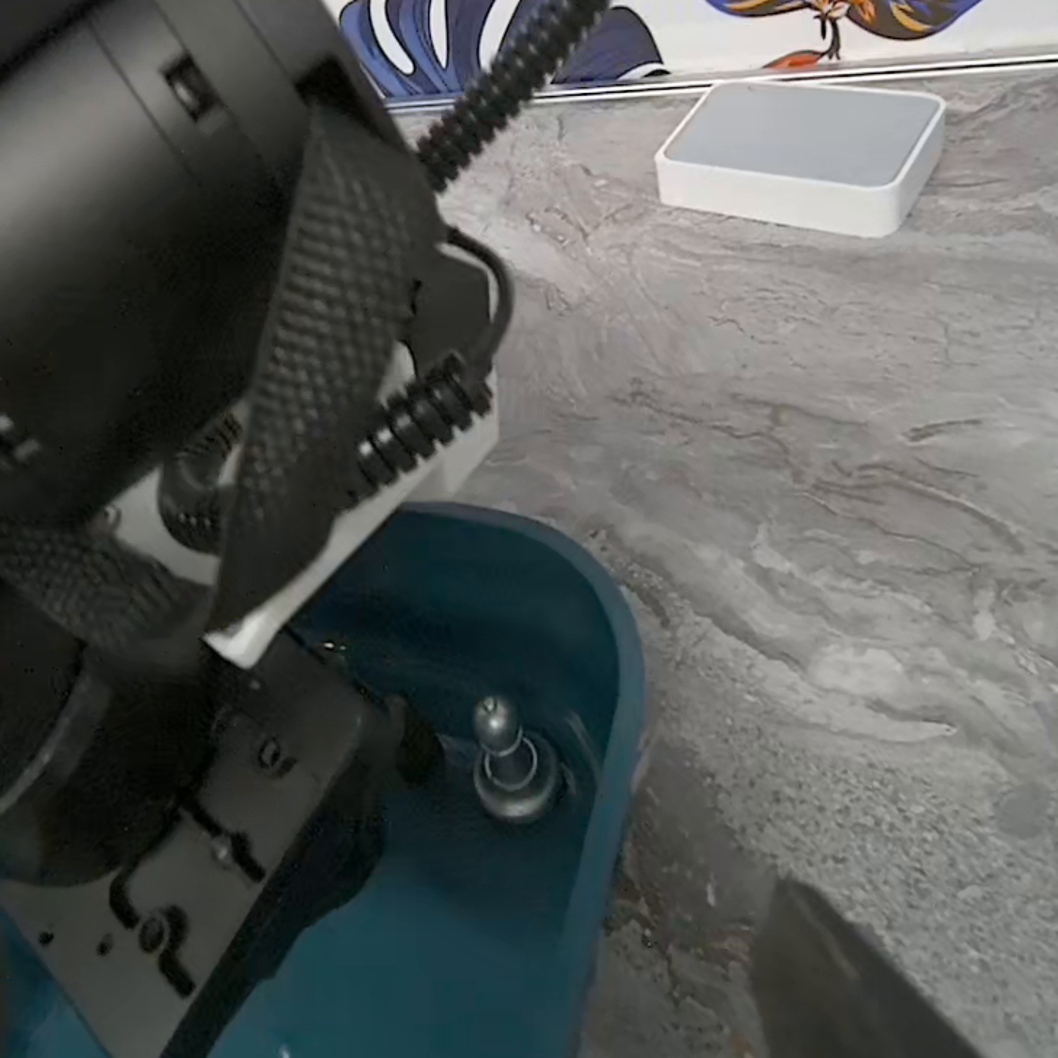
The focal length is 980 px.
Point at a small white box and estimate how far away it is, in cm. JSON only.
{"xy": [782, 151], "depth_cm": 42.3}
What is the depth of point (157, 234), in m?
0.103
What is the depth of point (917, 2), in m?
0.497
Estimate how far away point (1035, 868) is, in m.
0.234
